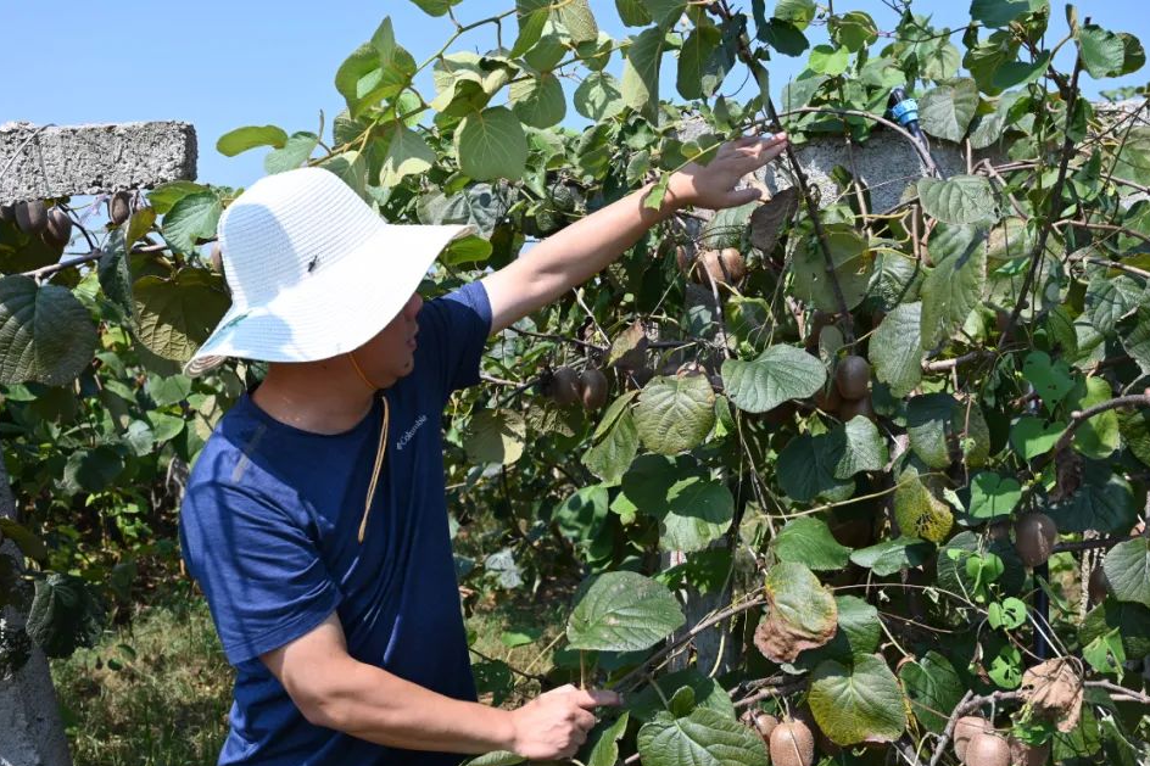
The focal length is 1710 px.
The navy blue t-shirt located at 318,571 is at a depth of 199 cm.
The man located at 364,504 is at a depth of 209 cm.
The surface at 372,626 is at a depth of 211 cm.
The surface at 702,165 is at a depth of 219 cm.
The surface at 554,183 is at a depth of 281 cm.
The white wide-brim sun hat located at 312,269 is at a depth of 203 cm.
